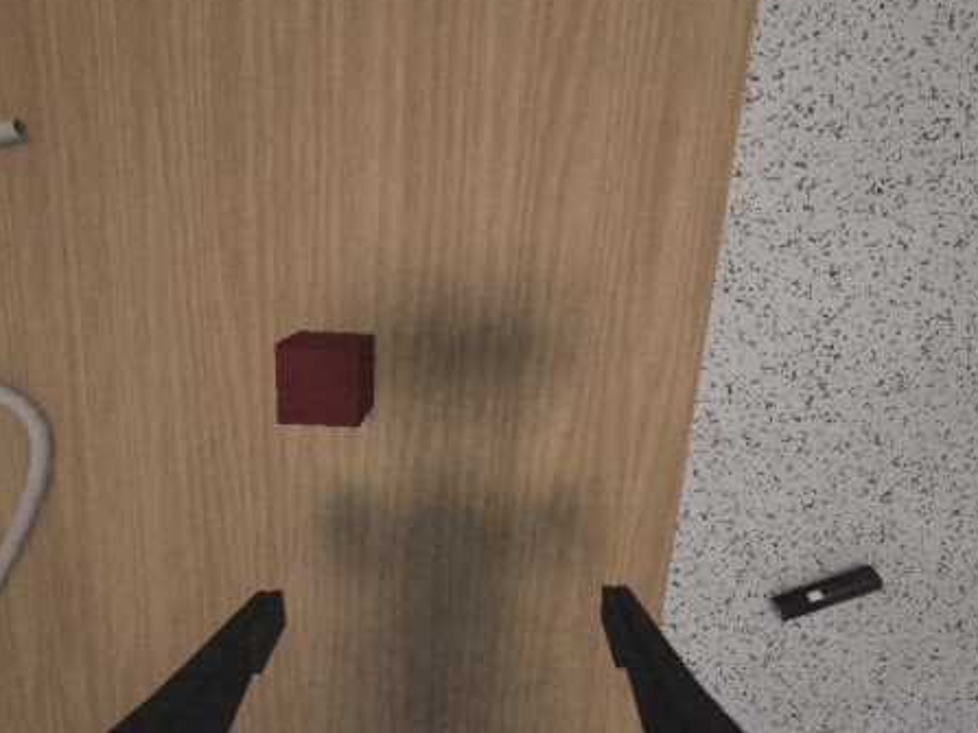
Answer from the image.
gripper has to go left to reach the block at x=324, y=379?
yes
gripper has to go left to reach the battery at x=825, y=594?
no
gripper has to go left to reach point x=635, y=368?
no
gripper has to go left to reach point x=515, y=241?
no
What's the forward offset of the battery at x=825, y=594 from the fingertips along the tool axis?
9.8 centimetres.
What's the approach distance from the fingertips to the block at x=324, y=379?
Around 8.0 centimetres forward.
